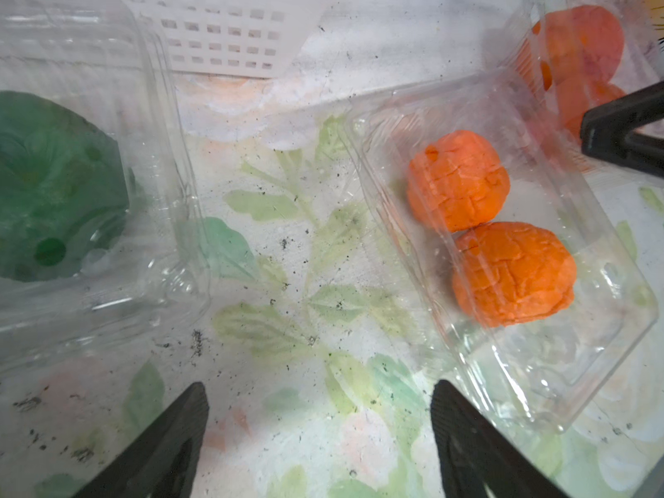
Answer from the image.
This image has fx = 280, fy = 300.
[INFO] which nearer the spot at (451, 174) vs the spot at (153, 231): The spot at (153, 231).
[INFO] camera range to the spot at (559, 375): 0.215 m.
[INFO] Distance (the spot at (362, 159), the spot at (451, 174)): 0.062 m.
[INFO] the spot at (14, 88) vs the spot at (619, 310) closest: The spot at (14, 88).
